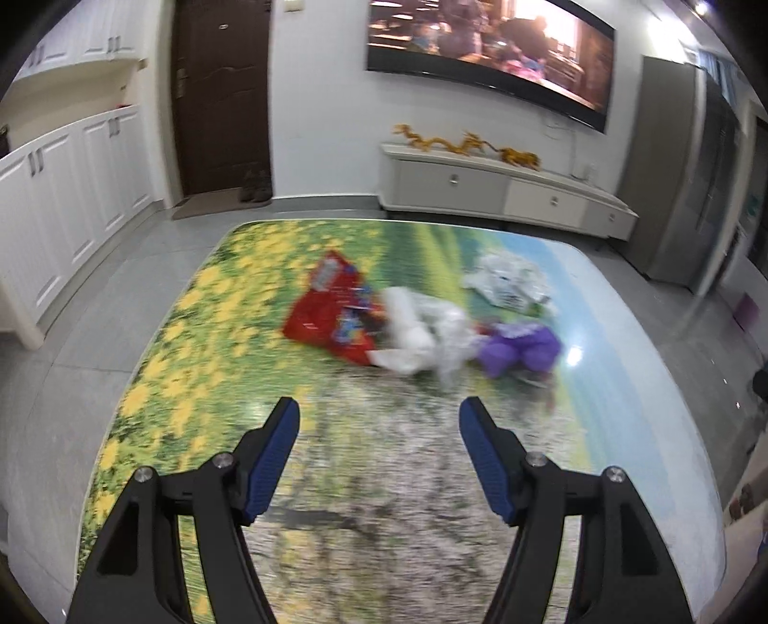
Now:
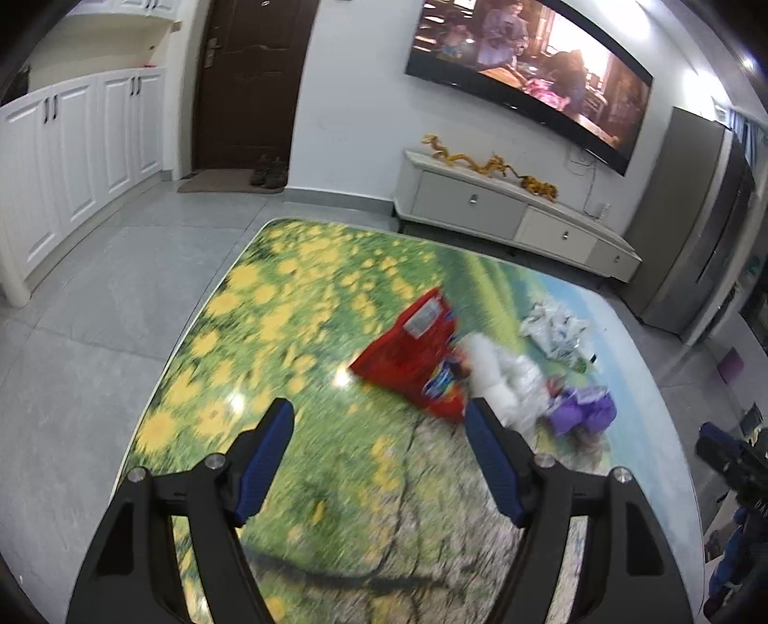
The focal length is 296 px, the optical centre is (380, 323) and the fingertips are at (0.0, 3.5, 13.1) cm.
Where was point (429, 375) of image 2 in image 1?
[335, 323]
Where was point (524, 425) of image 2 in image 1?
[447, 366]
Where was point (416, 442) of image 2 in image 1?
[333, 388]
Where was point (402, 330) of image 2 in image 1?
[311, 289]
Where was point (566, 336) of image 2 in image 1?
[510, 281]
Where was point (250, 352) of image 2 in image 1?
[206, 332]
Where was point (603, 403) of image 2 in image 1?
[540, 338]
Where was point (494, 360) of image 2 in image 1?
[411, 306]
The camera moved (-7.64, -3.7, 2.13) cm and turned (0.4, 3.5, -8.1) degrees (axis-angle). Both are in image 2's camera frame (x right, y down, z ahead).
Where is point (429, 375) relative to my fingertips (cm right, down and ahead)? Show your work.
Same point in image 1: (335, 323)
Lens distortion: small
Corrected for the turn = (335, 323) rotated by (-0.4, -3.5, 8.1) degrees = (317, 317)
Disparity in x = 317 - 429 = -112 px
Pixels from centre = 317 - 380 = -63 px
Depth = (focal length * move right - pixels from centre * move ahead) / disparity = (296 * (-7.64) - (-63) * 2.13) / (-112) = (-2261.44 - (-134.19)) / (-112) = -2127.25 / (-112) = 19.0 cm
Right of the camera = (x - centre x) * depth / focal length = (429 - 380) * 19.0 / 296 = 3.1 cm
Down from the camera = (y - centre y) * depth / focal length = (375 - 323) * 19.0 / 296 = 3.3 cm
Offset = (right, down, depth) - fingertips = (3.1, 3.3, 19.0) - (0.0, 3.5, 13.1) = (3.1, -0.2, 5.9) cm
Between the fingers? no
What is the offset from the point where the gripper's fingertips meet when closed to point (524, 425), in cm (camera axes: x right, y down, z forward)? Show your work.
Same point in image 1: (447, 366)
Lens distortion: too large to triangulate
Estimated depth ~ 19.3 cm
Right of the camera ~ 10.8 cm
Down from the camera ~ 7.6 cm
Offset = (right, down, depth) - fingertips = (10.8, 7.6, 19.3) - (0.0, 3.5, 13.1) = (10.8, 4.1, 6.2) cm
Between the fingers? no
